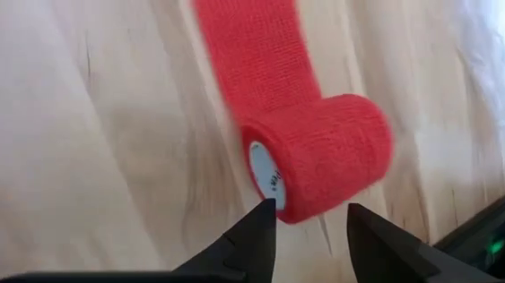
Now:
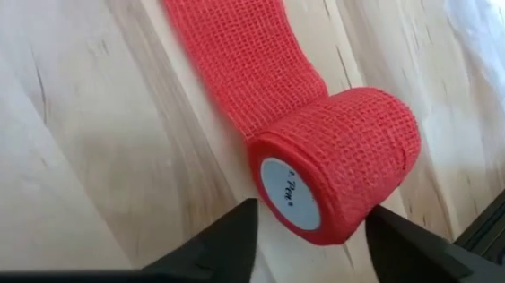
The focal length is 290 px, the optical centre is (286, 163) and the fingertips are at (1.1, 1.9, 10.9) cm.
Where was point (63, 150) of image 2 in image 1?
[99, 117]
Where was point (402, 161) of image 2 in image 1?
[371, 163]
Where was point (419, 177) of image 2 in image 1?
[404, 183]
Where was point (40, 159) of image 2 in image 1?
[81, 123]
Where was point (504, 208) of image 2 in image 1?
[482, 224]
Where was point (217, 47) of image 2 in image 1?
[232, 46]
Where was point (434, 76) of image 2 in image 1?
[433, 93]
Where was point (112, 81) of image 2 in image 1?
[144, 66]
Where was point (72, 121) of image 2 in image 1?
[109, 94]
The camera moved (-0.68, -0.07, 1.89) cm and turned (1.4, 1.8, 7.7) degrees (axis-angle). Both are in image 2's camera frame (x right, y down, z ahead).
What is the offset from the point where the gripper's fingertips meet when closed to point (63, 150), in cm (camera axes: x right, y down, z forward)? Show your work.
In image 1: (99, 117)
Lens distortion: small
With the camera's turn undone = (99, 117) rotated by (-1.4, -1.8, -7.7) degrees = (82, 150)
Parallax in x = 82 - 63 = 19 px
Pixels from centre = 82 - 286 = -204 px
Depth = (focal length * move right - pixels from centre * move ahead) / parallax = (290 * (-0.68) - (-204) * 1.89) / 19 = (-197.2 - (-385.56)) / 19 = 188.36 / 19 = 9.9 cm
Right of the camera: about -7.8 cm
Down from the camera: about -0.5 cm
Offset = (right, down, depth) - fingertips = (-7.8, -0.5, 9.9) - (1.1, 1.9, 10.9) = (-8.9, -2.4, -1.0) cm
Would closing now pinch that exact spot? no
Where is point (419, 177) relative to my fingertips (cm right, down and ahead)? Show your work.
In image 1: (404, 183)
Lens distortion: small
With the camera's turn undone = (404, 183) rotated by (-1.4, -1.8, -7.7) degrees = (396, 175)
Parallax in x = 396 - 419 = -23 px
Pixels from centre = 396 - 286 = 110 px
Depth = (focal length * move right - pixels from centre * move ahead) / parallax = (290 * (-0.68) - 110 * 1.89) / (-23) = (-197.2 - 207.9) / (-23) = -405.1 / (-23) = 17.6 cm
Right of the camera = (x - centre x) * depth / focal length = (419 - 286) * 17.6 / 290 = 8.1 cm
Down from the camera = (y - centre y) * depth / focal length = (177 - 163) * 17.6 / 290 = 0.8 cm
Offset = (right, down, depth) - fingertips = (8.1, 0.8, 17.6) - (1.1, 1.9, 10.9) = (7.0, -1.1, 6.7) cm
Would closing now pinch that exact spot? no
